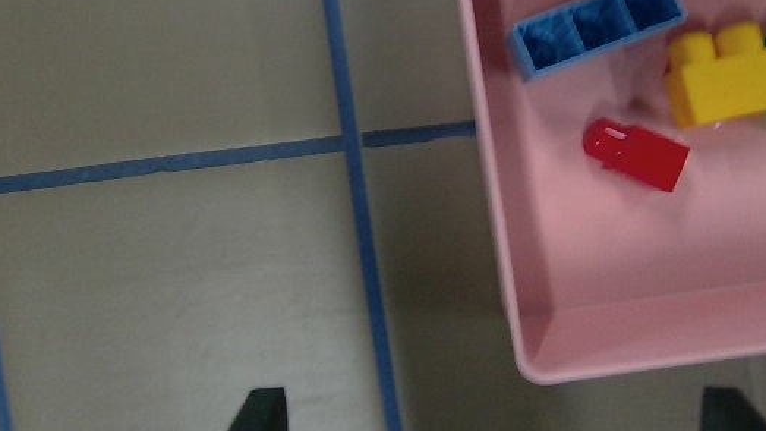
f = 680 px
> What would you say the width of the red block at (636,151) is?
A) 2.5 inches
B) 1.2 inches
B
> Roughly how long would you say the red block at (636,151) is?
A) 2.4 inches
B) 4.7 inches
A
